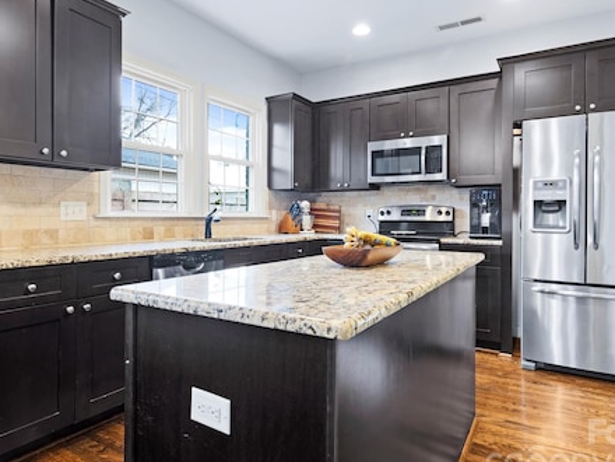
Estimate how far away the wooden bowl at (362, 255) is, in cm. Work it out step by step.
Edges: (322, 250), (401, 251)
Actual size ≈ 31.4 cm
Size in pixels = √((401 − 322)² + (251 − 250)²) = 79 px
Focal length ≈ 450 px
Distance = focal length × actual size ÷ size in pixels = 450 × 31.4 ÷ 79 = 178.9 cm
